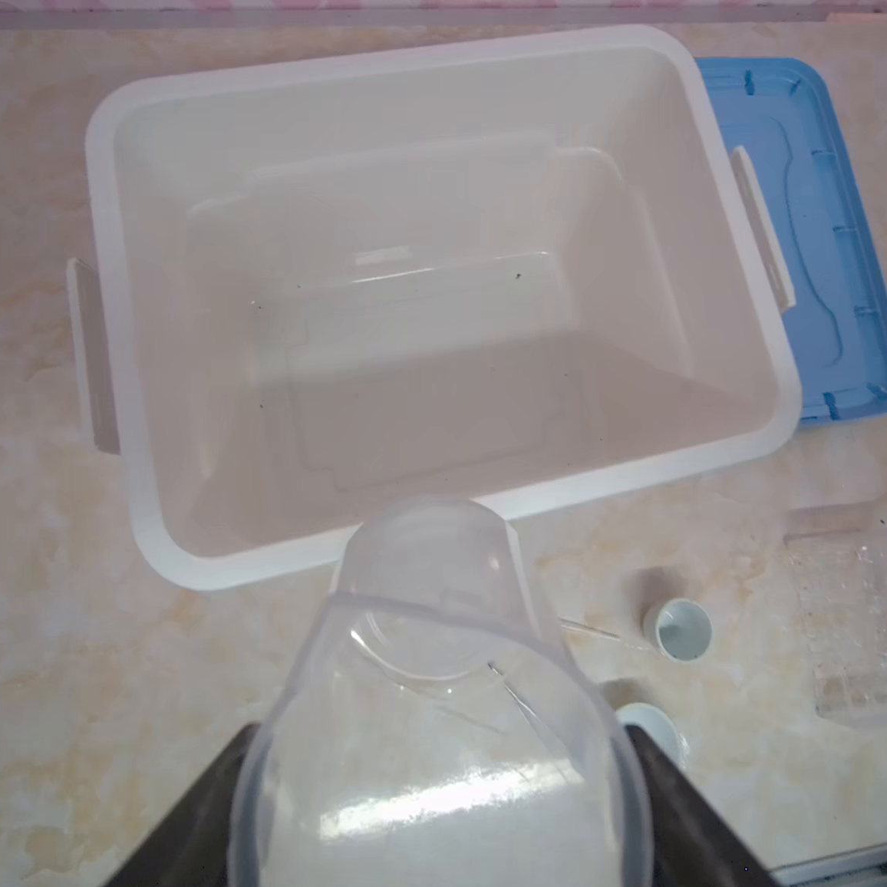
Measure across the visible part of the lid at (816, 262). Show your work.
True size ≈ 33.7 cm
Opposite edges: (758, 58), (861, 417)
Size in the image = sqrt((861 - 758)^2 + (417 - 58)^2) = 373 px
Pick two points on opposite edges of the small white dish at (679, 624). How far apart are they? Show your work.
True size ≈ 4.4 cm
Opposite edges: (659, 649), (701, 607)
Size in the image = sqrt((701 - 659)^2 + (649 - 607)^2) = 59 px
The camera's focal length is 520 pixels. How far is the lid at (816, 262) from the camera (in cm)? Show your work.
Distance = focal length * true size / size in the image = 520 * 33.7 / 373 = 47.0 cm
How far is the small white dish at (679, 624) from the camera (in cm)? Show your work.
Distance = focal length * true size / size in the image = 520 * 4.4 / 59 = 38.8 cm
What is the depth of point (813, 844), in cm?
39.4
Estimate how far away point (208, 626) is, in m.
0.377
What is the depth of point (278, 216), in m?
0.344
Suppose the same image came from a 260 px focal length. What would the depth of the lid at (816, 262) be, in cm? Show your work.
Distance = focal length * true size / size in the image = 260 * 33.7 / 373 = 23.5 cm
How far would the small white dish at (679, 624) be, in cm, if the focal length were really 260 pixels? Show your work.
Distance = focal length * true size / size in the image = 260 * 4.4 / 59 = 19.4 cm
